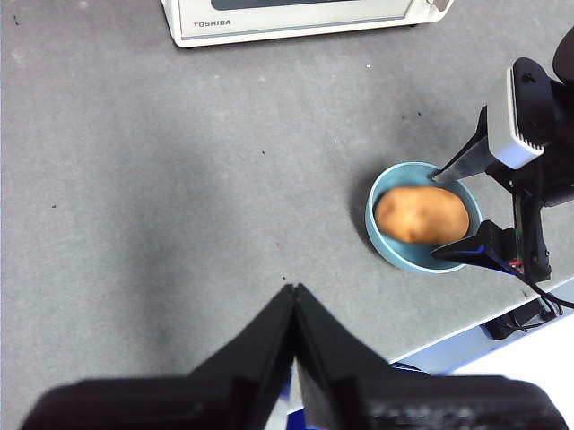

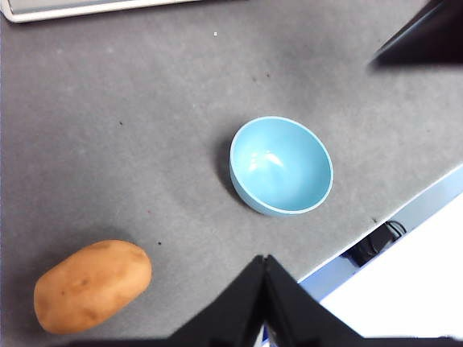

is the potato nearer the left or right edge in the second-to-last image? right
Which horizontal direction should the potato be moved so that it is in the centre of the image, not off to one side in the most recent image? right
